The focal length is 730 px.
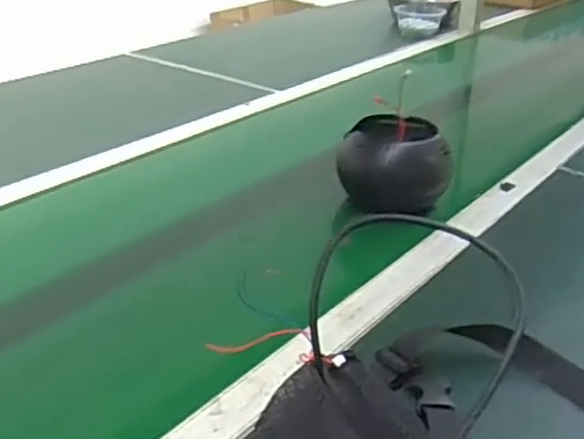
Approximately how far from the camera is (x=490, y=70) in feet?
5.473

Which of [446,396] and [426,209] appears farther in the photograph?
[426,209]

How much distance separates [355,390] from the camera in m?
0.436

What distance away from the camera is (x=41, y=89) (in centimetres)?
120.1

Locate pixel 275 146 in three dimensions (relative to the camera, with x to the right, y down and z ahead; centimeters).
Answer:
(-2.1, -9.6, 94.6)

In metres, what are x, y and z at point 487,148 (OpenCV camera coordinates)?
(0.462, -0.167, 1.701)

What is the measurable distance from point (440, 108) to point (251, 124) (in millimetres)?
575

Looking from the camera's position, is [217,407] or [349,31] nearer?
[217,407]

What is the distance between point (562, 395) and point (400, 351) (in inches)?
5.04

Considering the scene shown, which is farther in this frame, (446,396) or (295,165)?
(295,165)

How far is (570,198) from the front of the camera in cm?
92.8

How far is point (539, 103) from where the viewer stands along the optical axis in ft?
5.546

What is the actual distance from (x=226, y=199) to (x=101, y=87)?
1.641 ft

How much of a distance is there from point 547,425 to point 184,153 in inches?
22.06

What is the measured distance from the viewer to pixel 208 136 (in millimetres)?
999

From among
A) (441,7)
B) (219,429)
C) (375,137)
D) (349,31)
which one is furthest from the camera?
(349,31)

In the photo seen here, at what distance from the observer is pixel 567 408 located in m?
0.555

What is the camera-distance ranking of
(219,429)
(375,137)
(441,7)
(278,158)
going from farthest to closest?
(441,7) > (278,158) > (375,137) > (219,429)

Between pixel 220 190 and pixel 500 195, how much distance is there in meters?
0.337

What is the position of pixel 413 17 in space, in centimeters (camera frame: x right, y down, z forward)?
(26.9, -44.5, 158.2)

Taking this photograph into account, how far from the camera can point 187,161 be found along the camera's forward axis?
912mm

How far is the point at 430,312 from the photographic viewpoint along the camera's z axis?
87.5 centimetres

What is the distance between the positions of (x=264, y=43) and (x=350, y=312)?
1332mm
